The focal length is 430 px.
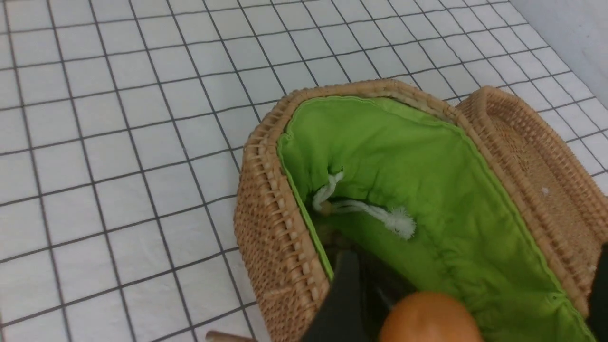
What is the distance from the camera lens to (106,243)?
0.351 metres

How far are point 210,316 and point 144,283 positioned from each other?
58 mm

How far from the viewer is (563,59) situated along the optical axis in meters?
0.599

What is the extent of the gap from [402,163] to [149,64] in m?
0.291

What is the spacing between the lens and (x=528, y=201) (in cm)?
29.7

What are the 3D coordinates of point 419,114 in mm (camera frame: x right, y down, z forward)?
(78, -47, 317)

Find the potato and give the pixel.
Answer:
(427, 318)

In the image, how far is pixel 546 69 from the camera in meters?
0.580

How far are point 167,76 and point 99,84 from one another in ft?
0.215

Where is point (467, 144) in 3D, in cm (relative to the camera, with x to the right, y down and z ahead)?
(11.1, -2.5, 31.2)

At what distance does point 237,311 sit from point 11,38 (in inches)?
14.54

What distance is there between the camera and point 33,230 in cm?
34.7

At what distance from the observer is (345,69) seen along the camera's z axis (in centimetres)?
50.9

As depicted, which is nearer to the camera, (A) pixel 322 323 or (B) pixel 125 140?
(A) pixel 322 323

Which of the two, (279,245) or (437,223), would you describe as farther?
(437,223)

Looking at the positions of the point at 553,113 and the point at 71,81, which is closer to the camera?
the point at 71,81

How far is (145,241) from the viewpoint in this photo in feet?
1.175

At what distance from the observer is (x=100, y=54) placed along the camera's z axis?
0.456 meters
